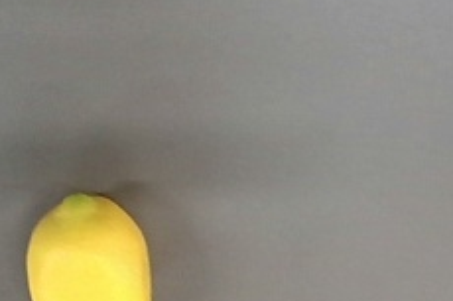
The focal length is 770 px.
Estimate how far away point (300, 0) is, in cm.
39.0
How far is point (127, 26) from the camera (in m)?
0.392
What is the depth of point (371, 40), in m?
0.398
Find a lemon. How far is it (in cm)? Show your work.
Location: (85, 250)
Endpoints: (27, 281), (149, 270)
Size in the image = √((149 - 27)² + (281 - 270)²) = 122 px
True size ≈ 6.1 cm
Depth = focal length × true size / size in the image = 770 × 6.1 / 122 = 38.5 cm
